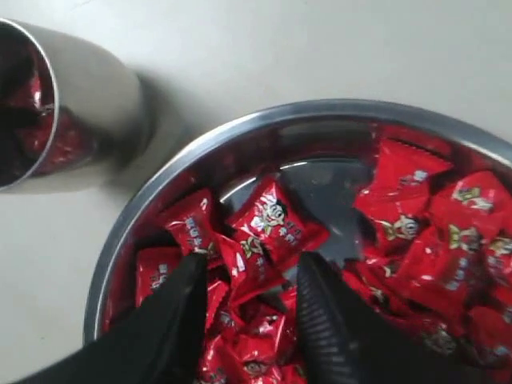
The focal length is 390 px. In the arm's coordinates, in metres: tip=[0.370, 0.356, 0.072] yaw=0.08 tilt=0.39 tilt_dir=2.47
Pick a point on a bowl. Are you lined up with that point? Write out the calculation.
Bowl: at (129, 231)
Going straight down, the gripper lands at: (291, 232)
Offset right in the picture ≈ -0.069 m
Offset up in the picture ≈ 0.000 m
Picture right, in the arm's axes = (cos(yaw), sin(yaw)) = (cos(0.08), sin(0.08)) = (0.997, 0.080)
Picture up, in the arm's axes = (-sin(yaw), cos(yaw)) = (-0.080, 0.997)
Move = offset right × picture right + offset up × picture up = -0.069 × (0.997, 0.080) + 0.000 × (-0.080, 0.997) = (-0.069, -0.006) m
Target = tip + move = (0.370, 0.356) + (-0.069, -0.006) = (0.301, 0.350) m
Distance to move = √((-0.069)² + (-0.006)²) = 0.069 m
Lined up (within 0.02 m)? 0.069 ≥ 0.02, so no
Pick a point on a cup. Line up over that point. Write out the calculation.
Cup: at (88, 97)
Going straight down, the gripper lands at: (291, 232)
Offset right in the picture ≈ -0.075 m
Offset up in the picture ≈ 0.057 m
Picture right, in the arm's axes = (cos(yaw), sin(yaw)) = (cos(0.08), sin(0.08)) = (0.997, 0.080)
Picture up, in the arm's axes = (-sin(yaw), cos(yaw)) = (-0.080, 0.997)
Move = offset right × picture right + offset up × picture up = -0.075 × (0.997, 0.080) + 0.057 × (-0.080, 0.997) = (-0.079, 0.051) m
Target = tip + move = (0.370, 0.356) + (-0.079, 0.051) = (0.291, 0.407) m
Distance to move = √((-0.079)² + 0.051²) = 0.094 m
Lined up before the move (within 0.02 m)? 0.094 ≥ 0.02, so no
